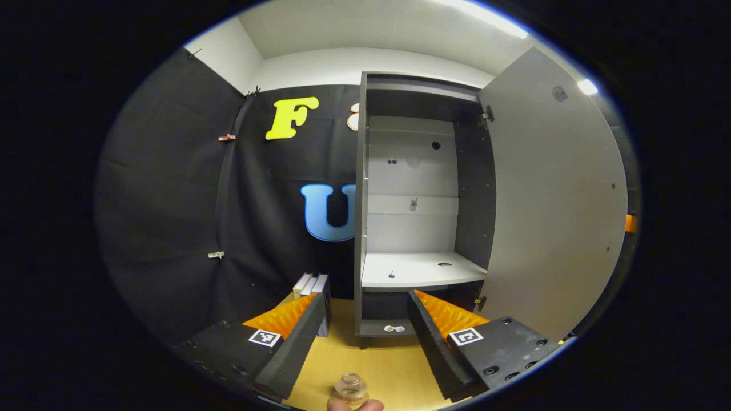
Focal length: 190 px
What's the straight distance from the cabinet at (420,188) over to the white shelf at (420,268)?
(1) 23.0 inches
(2) 12.6 inches
Answer: 2
Give me the range from the camera to the spot at pixel (290,76).
(1) 15.3 inches
(2) 32.3 inches
Answer: 2
Work out how far the cabinet at (420,188) is from the camera's viewpoint.
(1) 24.9 inches
(2) 47.2 inches
(3) 7.0 inches
(4) 13.2 inches
Answer: 1
I'd like the distance from the camera to the white shelf at (420,268).
(1) 29.2 inches
(2) 18.6 inches
Answer: 2
What's the straight distance from the spot at pixel (290,76) over to the spot at pixel (506,198)?
(1) 224.3 inches
(2) 85.2 inches
(3) 138.2 inches
(4) 52.5 inches
Answer: 4
I'm trying to figure out if the spot at pixel (308,279) or the spot at pixel (232,302) is closer to the camera. Which?
(1) the spot at pixel (308,279)
(2) the spot at pixel (232,302)
Answer: 1
Please compare the spot at pixel (314,189) and the spot at pixel (506,198) and say which is nearer to the camera.
(1) the spot at pixel (314,189)
(2) the spot at pixel (506,198)
Answer: 2
I'd like the distance from the camera to the spot at pixel (310,138).
(1) 113.5 inches
(2) 32.1 inches
(3) 213.5 inches
(4) 60.4 inches
Answer: 2
